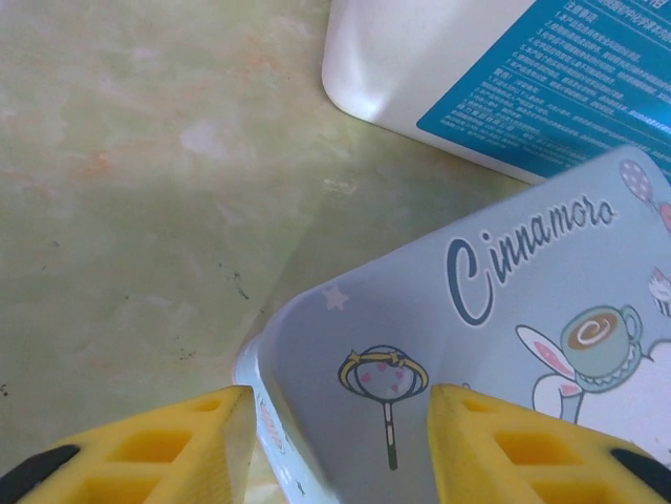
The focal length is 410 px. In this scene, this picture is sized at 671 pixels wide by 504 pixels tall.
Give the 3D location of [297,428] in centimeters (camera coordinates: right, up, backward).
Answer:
(-0.8, -3.6, -8.2)

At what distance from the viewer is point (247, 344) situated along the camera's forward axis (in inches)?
6.22

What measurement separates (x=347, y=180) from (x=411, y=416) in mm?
130

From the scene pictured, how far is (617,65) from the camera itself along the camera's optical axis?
0.15 m

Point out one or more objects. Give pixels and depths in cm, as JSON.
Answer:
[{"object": "cartoon tin", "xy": [503, 348], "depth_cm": 10.5}]

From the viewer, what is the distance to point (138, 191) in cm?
16.0

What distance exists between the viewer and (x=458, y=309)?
105 mm

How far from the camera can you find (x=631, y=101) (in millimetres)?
167

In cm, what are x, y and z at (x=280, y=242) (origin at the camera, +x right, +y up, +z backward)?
(-2.4, 0.4, -17.7)

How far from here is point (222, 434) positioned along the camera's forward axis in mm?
71

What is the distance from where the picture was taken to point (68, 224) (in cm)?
14.7

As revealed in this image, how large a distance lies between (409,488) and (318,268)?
10.5 cm

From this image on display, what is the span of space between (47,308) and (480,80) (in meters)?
0.18

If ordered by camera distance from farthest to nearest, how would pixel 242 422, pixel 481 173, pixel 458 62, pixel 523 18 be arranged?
pixel 481 173 > pixel 458 62 > pixel 523 18 > pixel 242 422

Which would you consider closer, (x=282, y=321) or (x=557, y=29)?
(x=282, y=321)

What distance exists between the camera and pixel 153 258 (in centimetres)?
15.5

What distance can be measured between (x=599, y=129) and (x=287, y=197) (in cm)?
14.4

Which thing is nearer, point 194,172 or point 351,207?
point 194,172
